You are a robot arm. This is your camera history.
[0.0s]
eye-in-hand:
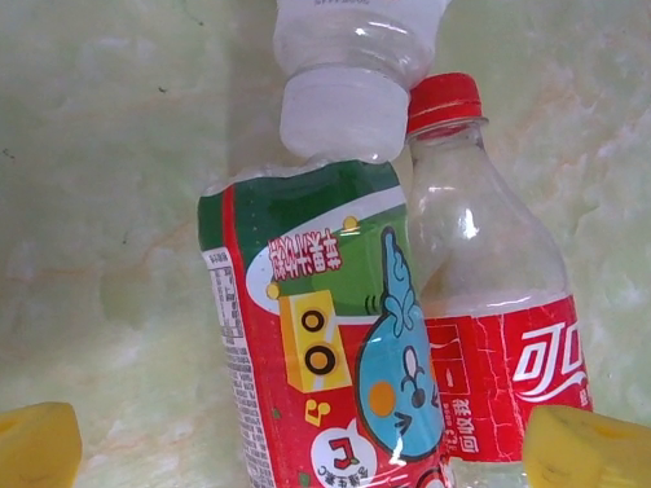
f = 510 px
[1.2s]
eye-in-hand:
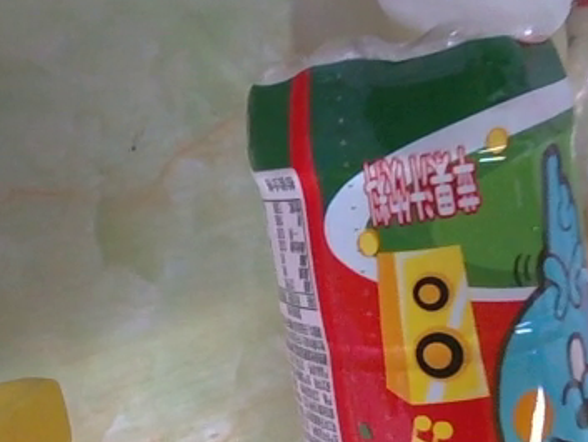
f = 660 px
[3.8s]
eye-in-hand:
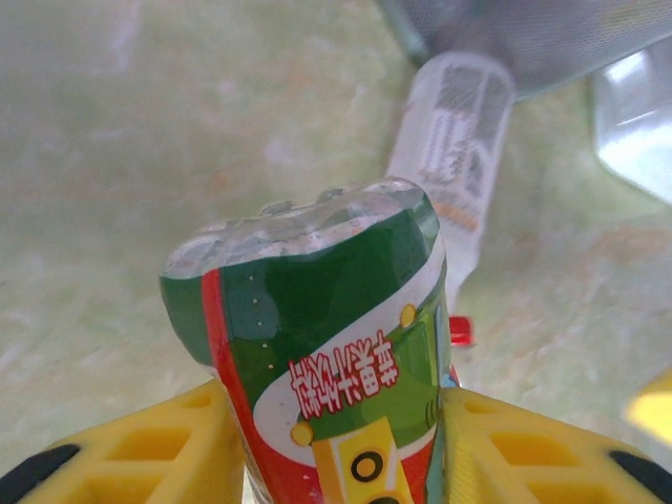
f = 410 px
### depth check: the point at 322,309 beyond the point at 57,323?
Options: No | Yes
No

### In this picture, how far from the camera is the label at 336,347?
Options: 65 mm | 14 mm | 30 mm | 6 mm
65 mm

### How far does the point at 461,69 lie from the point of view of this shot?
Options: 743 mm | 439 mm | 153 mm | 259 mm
259 mm

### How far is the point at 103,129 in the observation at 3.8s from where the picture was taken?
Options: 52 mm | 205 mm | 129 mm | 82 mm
205 mm

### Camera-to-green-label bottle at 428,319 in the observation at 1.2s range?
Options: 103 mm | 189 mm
103 mm

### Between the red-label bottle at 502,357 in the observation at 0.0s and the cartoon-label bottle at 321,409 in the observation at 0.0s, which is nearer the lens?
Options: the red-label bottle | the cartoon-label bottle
the cartoon-label bottle

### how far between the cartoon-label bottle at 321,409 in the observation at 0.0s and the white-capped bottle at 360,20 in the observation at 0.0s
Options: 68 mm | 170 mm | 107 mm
107 mm

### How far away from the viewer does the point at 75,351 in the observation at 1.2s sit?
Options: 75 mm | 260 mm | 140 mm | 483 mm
140 mm

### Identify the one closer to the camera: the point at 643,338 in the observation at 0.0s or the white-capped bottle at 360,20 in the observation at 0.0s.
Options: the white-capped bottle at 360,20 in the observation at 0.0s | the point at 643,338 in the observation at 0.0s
the white-capped bottle at 360,20 in the observation at 0.0s

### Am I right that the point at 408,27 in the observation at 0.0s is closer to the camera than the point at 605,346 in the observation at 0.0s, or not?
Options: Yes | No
Yes

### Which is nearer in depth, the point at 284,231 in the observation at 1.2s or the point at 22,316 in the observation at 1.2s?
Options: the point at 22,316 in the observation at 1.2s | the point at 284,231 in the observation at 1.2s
the point at 284,231 in the observation at 1.2s

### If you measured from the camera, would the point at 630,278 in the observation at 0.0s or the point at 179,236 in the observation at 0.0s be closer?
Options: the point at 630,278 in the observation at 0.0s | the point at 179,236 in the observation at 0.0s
the point at 179,236 in the observation at 0.0s

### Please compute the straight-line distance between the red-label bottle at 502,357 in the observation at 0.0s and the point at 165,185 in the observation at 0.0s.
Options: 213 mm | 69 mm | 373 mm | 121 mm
121 mm

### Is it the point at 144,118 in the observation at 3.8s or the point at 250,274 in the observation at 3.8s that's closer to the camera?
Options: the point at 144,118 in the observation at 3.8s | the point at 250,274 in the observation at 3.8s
the point at 250,274 in the observation at 3.8s

